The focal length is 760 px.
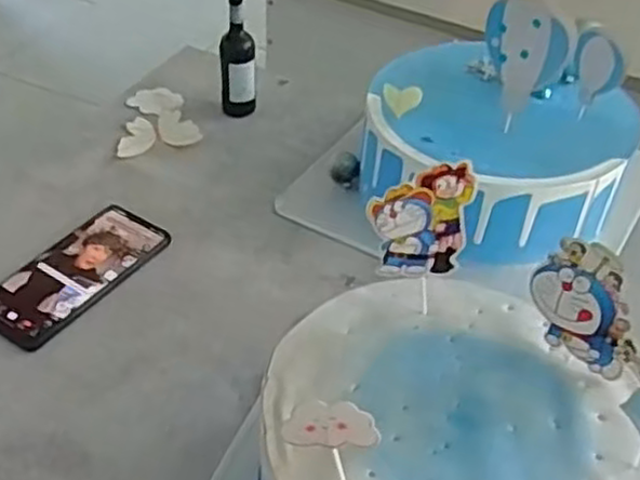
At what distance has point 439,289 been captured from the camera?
1.510ft

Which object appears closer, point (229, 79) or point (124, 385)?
point (124, 385)

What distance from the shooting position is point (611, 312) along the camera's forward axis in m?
0.389

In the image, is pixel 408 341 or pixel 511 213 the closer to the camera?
pixel 408 341

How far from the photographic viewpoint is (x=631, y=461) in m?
0.376

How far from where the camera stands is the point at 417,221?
0.408 meters

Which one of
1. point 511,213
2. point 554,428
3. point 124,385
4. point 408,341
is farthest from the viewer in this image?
point 511,213

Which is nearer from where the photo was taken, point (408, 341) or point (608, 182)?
point (408, 341)

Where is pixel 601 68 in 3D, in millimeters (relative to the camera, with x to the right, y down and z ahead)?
(208, -126, 612)

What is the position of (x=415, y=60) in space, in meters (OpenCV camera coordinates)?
(0.081, -0.155, 0.699)

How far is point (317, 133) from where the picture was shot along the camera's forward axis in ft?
2.547

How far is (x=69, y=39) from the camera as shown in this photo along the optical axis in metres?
1.990

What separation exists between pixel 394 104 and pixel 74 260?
0.936 feet

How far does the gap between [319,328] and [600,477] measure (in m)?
0.161

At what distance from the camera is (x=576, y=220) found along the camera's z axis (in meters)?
0.605

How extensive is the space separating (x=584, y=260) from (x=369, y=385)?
12.3 centimetres

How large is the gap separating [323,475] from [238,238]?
32.0cm

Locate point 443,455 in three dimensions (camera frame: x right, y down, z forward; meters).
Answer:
(0.060, 0.107, 0.376)

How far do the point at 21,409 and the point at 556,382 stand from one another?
1.129ft

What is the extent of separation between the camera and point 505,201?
1.931 ft

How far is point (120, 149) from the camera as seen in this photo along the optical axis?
0.729 meters

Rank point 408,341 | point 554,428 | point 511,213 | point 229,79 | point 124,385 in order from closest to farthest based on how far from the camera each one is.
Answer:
point 554,428 < point 408,341 < point 124,385 < point 511,213 < point 229,79

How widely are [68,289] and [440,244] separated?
306mm
